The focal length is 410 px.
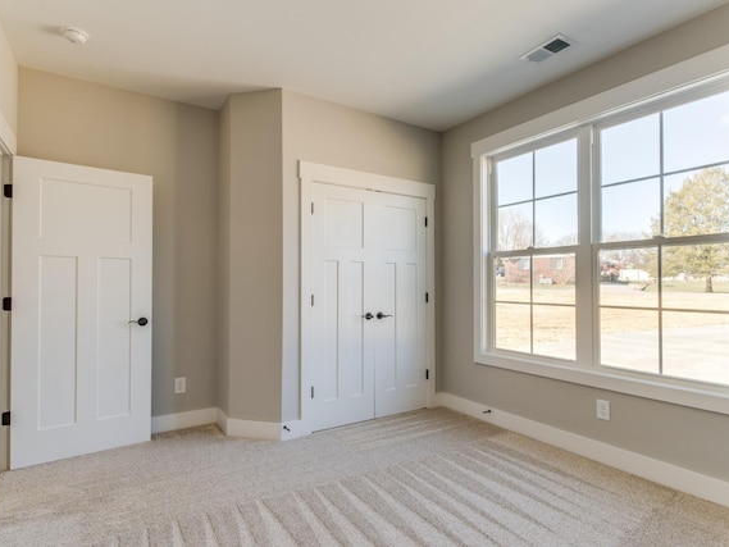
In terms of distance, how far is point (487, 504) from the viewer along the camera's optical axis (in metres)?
2.15

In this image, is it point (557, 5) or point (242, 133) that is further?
point (242, 133)

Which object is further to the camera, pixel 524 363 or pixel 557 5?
pixel 524 363

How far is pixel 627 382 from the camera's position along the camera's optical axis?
251cm

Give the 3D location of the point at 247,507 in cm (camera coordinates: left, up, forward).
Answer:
(61, -123, 215)

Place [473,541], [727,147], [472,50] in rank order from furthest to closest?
[472,50] → [727,147] → [473,541]

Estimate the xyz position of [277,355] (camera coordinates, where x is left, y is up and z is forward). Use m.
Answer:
(0.66, -0.62, 3.11)

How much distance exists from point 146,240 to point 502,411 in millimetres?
3089

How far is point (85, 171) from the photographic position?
288 centimetres

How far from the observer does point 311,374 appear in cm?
323

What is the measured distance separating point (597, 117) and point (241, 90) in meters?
2.58

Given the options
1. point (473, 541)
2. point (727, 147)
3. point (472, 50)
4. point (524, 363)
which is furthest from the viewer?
point (524, 363)

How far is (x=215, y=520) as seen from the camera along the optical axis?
204 centimetres

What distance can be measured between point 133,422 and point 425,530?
225 cm

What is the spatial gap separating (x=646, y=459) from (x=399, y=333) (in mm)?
1983

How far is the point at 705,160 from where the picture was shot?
2.25 m

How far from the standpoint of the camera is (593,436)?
8.81 feet

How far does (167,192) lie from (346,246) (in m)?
1.50

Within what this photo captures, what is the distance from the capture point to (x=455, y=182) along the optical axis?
383 centimetres

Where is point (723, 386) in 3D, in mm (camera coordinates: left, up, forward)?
(-1961, -616, 2167)

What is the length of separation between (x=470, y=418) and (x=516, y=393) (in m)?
0.54

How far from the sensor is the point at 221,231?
11.2ft
